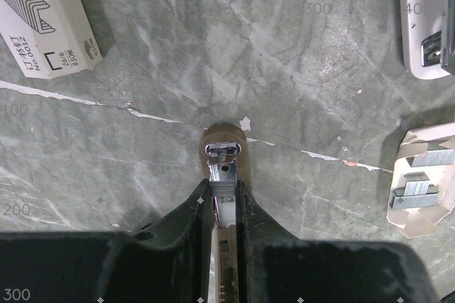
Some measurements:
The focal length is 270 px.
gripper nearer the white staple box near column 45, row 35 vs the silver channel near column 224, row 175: The silver channel.
